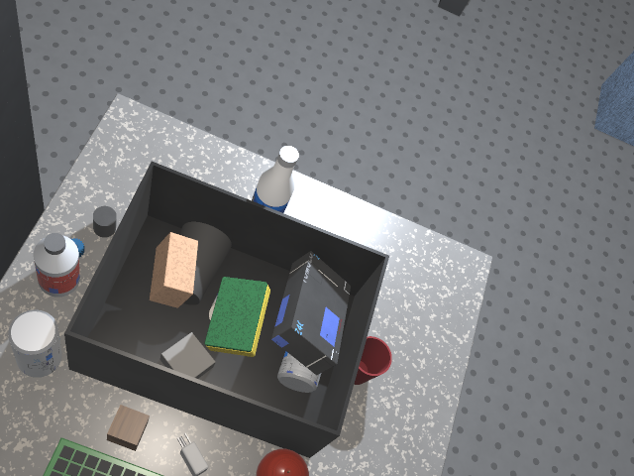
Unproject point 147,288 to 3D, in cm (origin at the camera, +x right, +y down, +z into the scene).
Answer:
(-28.1, 8.3, 123.5)

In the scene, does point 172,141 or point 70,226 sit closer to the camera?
point 70,226

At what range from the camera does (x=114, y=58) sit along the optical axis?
2306 millimetres

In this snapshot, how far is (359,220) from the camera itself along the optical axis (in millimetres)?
1401

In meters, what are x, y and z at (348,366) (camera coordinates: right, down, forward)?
(0.048, 0.195, 1.137)

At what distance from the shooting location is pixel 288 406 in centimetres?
120.8

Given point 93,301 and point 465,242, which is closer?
point 93,301

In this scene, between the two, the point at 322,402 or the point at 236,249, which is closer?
the point at 322,402

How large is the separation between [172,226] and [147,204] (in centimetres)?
7.2

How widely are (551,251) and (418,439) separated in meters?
1.33

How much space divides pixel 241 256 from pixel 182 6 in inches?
56.72

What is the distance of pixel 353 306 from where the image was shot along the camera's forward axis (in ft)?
4.26

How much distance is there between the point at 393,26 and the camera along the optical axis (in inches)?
105.07

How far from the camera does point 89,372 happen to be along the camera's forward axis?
1.13 meters

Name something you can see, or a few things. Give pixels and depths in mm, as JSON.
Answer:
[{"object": "cup", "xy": [373, 360], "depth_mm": 1246}, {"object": "box", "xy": [312, 313], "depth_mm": 1123}]

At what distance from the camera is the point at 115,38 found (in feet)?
7.68

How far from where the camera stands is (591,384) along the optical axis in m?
2.23

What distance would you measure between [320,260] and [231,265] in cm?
17.4
